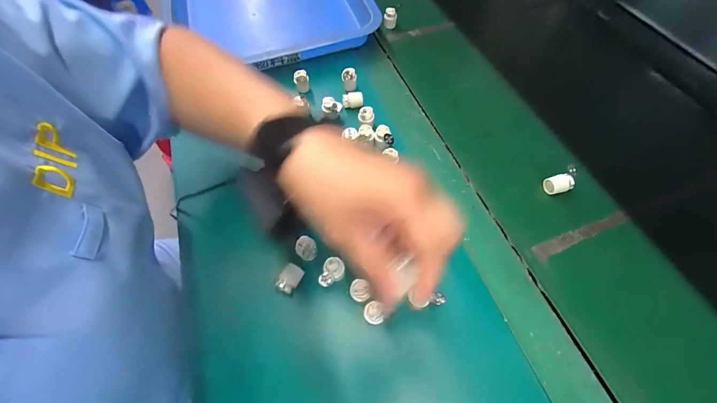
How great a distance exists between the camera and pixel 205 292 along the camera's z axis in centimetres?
37.4

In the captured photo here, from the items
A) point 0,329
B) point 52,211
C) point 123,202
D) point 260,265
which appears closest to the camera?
point 0,329

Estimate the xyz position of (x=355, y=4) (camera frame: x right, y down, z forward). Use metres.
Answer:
(-0.005, -0.362, 0.572)

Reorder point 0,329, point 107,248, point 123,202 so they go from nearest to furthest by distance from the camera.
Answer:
point 0,329 → point 107,248 → point 123,202

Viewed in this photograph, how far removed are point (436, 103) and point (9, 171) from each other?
1.703 ft

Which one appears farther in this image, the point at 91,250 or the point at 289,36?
the point at 289,36

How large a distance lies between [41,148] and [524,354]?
1.332 feet

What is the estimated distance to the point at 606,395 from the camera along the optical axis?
0.271 metres

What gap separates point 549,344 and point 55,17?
0.486m

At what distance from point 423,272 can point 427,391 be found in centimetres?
18.6

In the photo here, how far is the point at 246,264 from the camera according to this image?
1.208 ft

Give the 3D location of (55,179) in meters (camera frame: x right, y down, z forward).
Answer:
(-0.185, -0.014, 0.189)

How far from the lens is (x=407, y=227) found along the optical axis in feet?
0.616

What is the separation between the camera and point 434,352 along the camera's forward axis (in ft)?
1.063

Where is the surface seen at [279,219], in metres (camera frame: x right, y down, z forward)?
(-0.087, 0.020, 0.341)

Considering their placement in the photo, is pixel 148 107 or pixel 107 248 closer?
pixel 107 248

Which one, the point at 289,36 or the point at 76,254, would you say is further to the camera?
the point at 289,36

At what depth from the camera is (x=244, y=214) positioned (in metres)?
0.342

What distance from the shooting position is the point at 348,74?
44.7 centimetres

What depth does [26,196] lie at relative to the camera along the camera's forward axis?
17.1 centimetres

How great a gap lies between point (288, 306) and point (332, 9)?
1.982ft

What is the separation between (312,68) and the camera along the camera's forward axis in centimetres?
51.9

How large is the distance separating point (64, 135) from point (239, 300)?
0.783 ft
